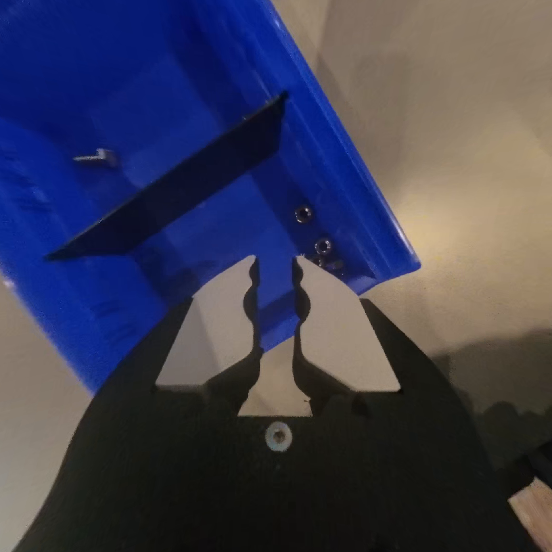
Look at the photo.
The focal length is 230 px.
Depth of the blue bin near <343, 167> from the viewer?
A) 14.2 cm
B) 6.8 cm
=> A
Depth of the dark divider near <179, 185> from the viewer?
A) 138.8 cm
B) 69.7 cm
C) 17.6 cm
D) 35.0 cm
=> C
Depth of the spot at pixel <92, 80> from the viewer?
A) 10.4 cm
B) 20.5 cm
C) 5.3 cm
=> B
Depth of the spot at pixel <274, 171> from the viewer?
A) 5.6 cm
B) 11.3 cm
C) 45.6 cm
D) 22.7 cm
=> D
